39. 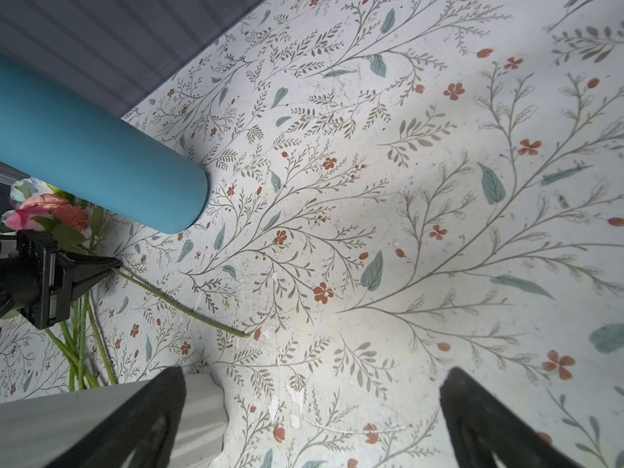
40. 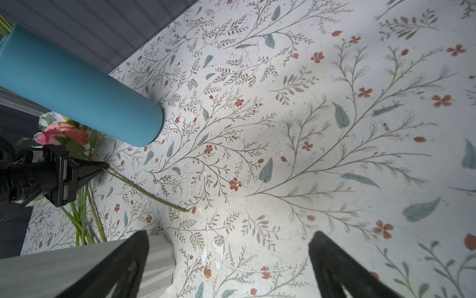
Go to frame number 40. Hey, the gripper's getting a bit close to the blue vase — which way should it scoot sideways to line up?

left

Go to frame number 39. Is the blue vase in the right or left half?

left

